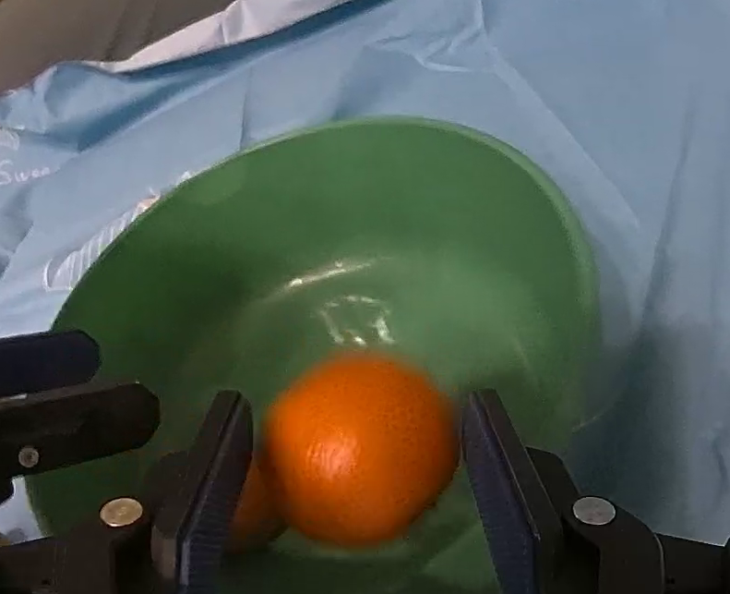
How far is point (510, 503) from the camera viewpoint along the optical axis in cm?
8.4

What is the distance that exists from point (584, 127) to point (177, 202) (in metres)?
0.238

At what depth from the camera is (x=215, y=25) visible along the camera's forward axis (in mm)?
531

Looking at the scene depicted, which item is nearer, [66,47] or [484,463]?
[484,463]

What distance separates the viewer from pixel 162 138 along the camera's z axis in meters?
0.503

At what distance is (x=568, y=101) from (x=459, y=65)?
0.102 meters

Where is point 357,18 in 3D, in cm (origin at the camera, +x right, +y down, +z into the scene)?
(-0.7, -27.8, 52.0)

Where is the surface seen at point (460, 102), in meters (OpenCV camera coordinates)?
(0.067, -0.135, 0.375)

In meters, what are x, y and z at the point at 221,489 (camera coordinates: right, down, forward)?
(-0.024, 0.033, 0.092)

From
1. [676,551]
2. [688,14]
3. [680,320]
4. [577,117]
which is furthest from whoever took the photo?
[688,14]

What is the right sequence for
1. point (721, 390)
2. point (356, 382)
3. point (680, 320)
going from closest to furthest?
point (356, 382)
point (721, 390)
point (680, 320)

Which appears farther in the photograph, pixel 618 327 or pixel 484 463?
pixel 618 327

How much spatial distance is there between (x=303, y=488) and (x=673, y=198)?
23.9 centimetres

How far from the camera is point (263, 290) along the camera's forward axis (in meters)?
0.281

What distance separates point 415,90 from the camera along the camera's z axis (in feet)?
1.309

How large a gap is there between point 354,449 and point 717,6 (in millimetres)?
470

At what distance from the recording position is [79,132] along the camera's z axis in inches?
21.99

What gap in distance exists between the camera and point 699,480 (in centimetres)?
16.8

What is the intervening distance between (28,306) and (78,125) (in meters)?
0.284

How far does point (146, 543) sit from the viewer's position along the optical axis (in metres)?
0.076

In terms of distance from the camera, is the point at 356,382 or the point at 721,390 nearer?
the point at 356,382

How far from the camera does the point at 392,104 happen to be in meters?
0.392

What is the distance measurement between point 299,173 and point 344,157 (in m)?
0.024
